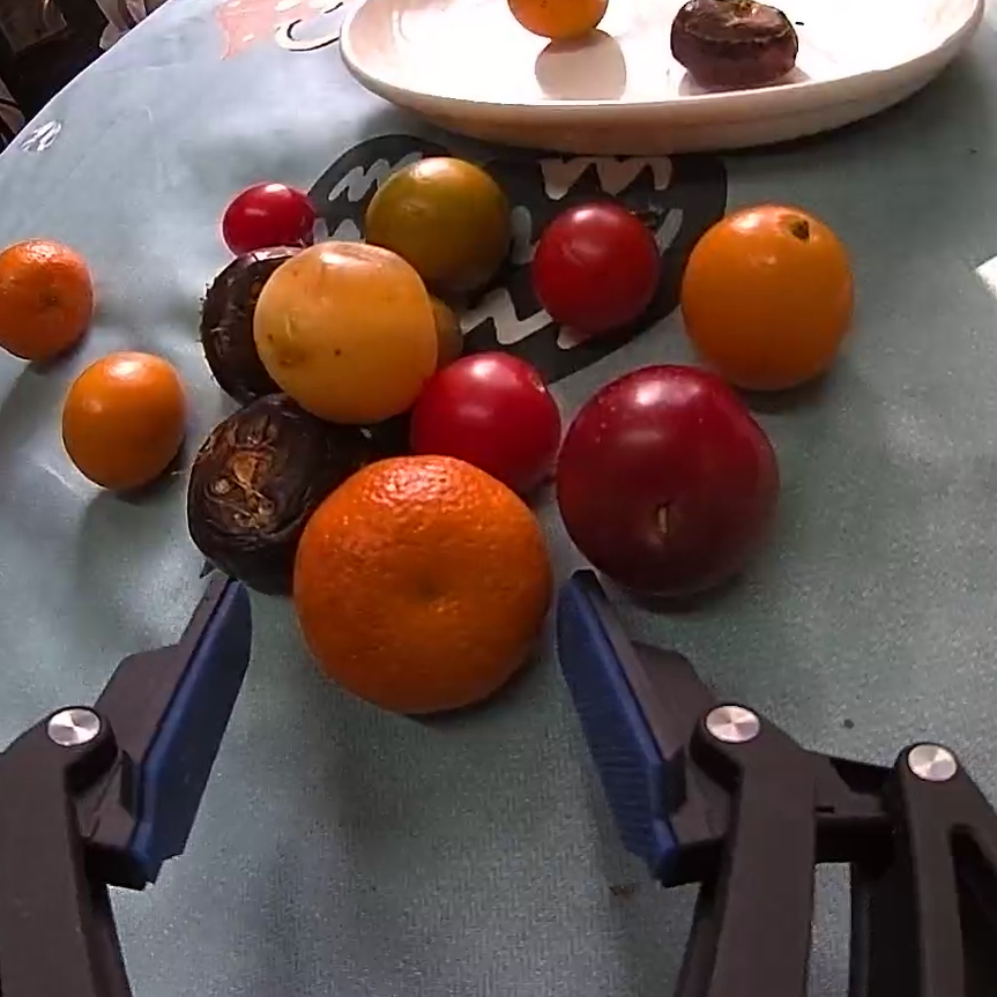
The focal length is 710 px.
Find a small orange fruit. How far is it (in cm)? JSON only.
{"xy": [423, 580], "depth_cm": 10.7}
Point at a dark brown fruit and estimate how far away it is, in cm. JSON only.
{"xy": [731, 43], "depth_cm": 18.0}
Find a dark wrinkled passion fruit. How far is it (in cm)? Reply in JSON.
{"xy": [230, 298], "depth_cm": 16.8}
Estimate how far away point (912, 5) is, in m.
0.186
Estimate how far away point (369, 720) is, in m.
0.127
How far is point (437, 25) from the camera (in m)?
0.283
